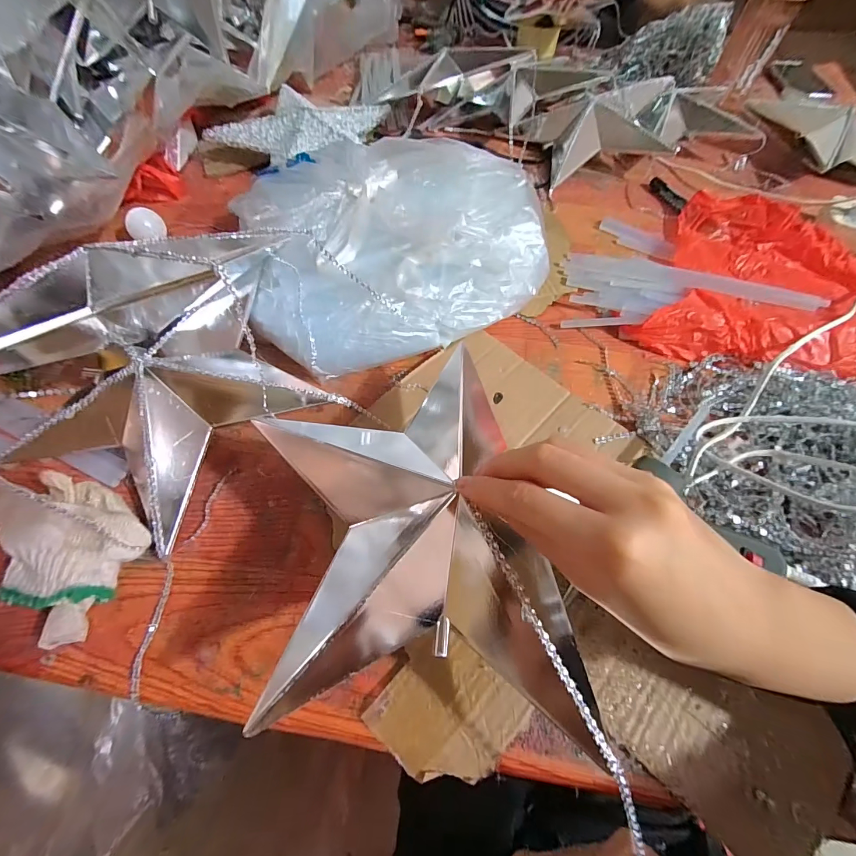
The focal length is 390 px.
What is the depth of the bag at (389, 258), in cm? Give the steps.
Edge pixels: (231, 212), (541, 212)
Real size ~ 31.4 cm
Apparent size = 541 - 231 = 310 px
Distance = focal length * real size / apparent size = 390 * 31.4 / 310 = 39.5 cm
